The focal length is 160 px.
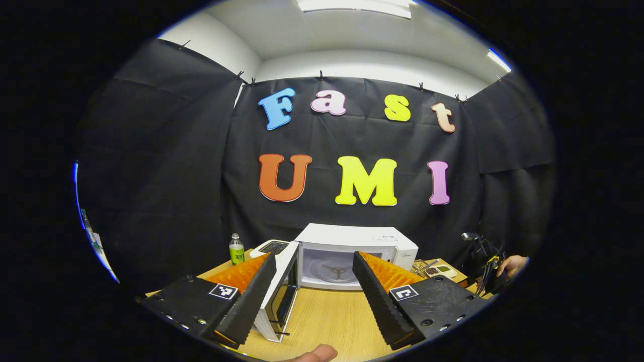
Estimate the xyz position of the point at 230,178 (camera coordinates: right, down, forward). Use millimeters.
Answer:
(-506, -26, 817)

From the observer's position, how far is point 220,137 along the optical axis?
0.778 m

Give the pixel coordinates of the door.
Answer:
[282, 296]

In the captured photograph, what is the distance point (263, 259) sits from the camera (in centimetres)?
12.1

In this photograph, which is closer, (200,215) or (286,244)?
(286,244)

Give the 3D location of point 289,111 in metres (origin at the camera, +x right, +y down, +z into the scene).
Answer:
(-0.191, -0.502, 0.902)

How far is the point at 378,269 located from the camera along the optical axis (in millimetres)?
103

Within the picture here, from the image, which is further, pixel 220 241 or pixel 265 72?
pixel 265 72

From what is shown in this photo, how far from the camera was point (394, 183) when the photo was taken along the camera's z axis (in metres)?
0.787

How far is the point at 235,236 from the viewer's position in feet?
1.685

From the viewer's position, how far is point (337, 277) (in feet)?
1.576

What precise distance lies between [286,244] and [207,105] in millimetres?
937

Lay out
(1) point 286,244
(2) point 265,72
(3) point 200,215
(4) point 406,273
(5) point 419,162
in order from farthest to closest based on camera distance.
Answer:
1. (2) point 265,72
2. (5) point 419,162
3. (3) point 200,215
4. (1) point 286,244
5. (4) point 406,273

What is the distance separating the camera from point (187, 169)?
0.607m

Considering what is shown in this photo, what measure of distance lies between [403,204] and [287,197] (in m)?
0.615

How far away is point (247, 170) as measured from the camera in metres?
0.838

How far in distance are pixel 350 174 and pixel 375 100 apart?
0.584 m

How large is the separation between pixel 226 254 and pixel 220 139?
80.6 centimetres
